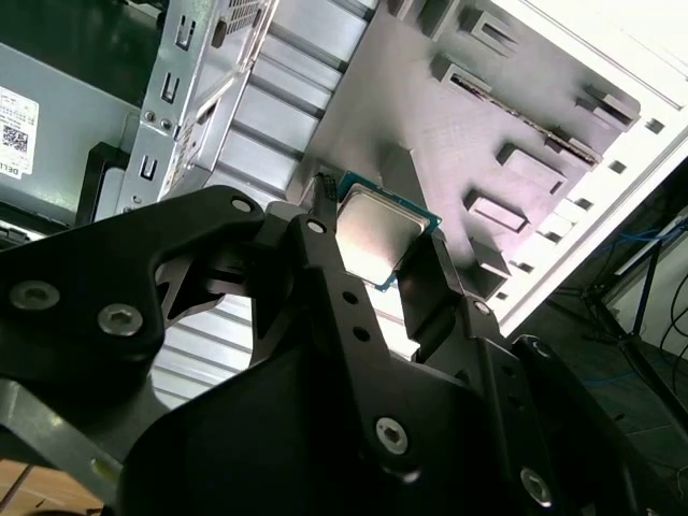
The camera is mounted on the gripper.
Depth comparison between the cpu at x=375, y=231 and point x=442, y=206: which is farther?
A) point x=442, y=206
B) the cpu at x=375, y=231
A
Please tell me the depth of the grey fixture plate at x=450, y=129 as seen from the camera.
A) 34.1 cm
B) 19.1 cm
A
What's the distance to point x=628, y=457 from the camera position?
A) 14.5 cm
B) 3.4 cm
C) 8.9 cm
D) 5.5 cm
C
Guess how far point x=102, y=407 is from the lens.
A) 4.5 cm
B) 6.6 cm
B
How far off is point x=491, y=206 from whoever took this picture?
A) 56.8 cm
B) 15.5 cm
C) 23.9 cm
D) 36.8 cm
D
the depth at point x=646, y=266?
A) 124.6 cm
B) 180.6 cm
A
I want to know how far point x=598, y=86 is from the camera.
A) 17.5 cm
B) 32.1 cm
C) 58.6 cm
B
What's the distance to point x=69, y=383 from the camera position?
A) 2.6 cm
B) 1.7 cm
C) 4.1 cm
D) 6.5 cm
D
